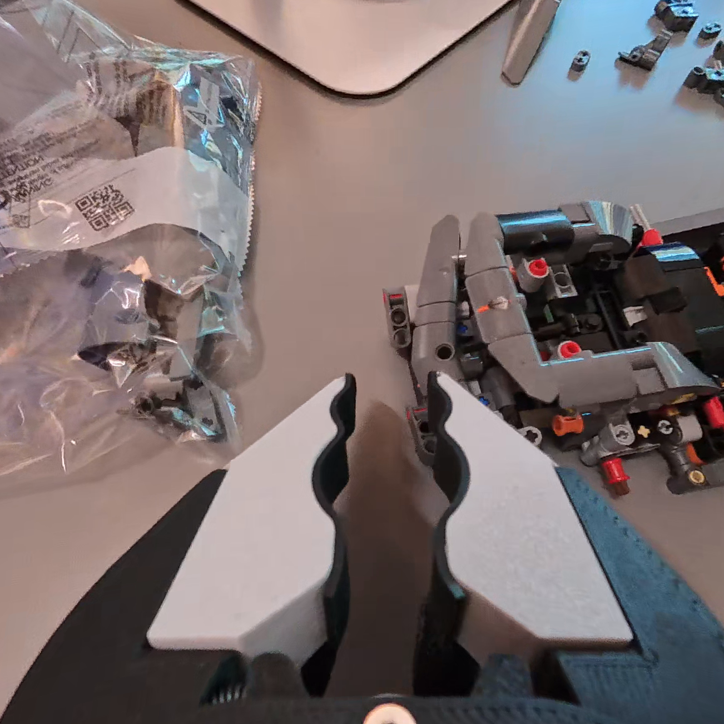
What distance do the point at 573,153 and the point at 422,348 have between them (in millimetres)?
169

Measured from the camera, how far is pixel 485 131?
257 millimetres

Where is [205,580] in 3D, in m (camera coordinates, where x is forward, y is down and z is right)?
(0.068, 0.035, -0.024)

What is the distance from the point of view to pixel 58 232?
7.18 inches

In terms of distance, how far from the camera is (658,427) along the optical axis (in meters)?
0.145

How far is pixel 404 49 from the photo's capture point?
11.14 inches

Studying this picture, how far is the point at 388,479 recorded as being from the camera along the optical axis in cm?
16.2

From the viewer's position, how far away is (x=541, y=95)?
273 millimetres

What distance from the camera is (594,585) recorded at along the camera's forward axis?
62mm

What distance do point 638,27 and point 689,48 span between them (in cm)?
3.5

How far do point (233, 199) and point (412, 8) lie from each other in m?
0.189

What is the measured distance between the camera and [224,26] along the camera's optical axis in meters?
0.293

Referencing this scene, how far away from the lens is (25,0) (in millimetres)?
222

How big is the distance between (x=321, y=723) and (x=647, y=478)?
0.543ft

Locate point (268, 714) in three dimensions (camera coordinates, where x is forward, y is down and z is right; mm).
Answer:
(46, 40, -10)

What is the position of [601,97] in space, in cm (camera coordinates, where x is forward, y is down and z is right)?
(27.4, -14.7, 14.1)

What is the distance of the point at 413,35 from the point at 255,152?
0.126 metres
